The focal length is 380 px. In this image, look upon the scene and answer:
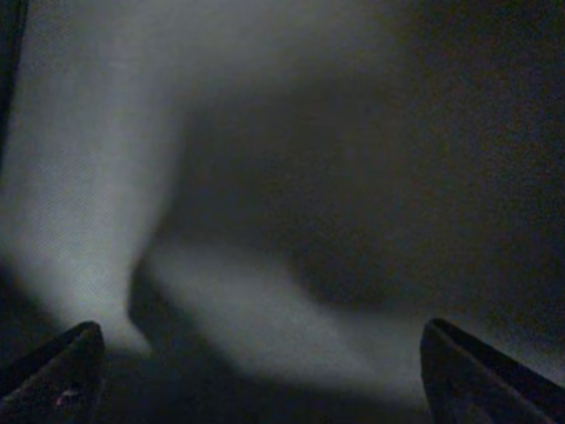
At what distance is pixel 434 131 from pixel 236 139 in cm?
5.7

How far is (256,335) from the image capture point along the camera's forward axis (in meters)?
0.11

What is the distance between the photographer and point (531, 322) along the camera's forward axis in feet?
0.39

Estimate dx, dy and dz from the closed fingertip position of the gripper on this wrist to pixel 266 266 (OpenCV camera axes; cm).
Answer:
(0.2, -1.9, 1.3)

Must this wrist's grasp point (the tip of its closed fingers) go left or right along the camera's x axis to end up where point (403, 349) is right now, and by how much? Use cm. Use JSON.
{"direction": "right", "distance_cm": 4.2}

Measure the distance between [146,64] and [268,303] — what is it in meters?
0.07

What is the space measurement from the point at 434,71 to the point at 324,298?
7.2 centimetres

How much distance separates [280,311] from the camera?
109 millimetres

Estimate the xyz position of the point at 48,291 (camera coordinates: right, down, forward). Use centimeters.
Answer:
(-6.5, 2.2, 10.2)

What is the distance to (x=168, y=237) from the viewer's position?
103 millimetres

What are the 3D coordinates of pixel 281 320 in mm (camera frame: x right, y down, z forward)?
(0, 31, 110)

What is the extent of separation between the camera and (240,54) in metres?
0.10

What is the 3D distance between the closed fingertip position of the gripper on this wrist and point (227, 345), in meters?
0.02

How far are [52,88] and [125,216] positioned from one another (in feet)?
0.13

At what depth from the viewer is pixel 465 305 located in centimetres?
11.6

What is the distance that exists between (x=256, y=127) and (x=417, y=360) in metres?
0.08

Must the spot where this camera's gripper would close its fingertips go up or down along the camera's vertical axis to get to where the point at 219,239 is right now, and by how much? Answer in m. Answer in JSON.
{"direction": "up", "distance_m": 0.027}

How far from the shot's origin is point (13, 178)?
0.10 m

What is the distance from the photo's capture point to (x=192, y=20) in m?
0.10

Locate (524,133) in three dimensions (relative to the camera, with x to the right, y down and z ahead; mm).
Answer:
(70, -23, 114)

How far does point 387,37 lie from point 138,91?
0.231ft

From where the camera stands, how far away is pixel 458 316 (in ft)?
0.38
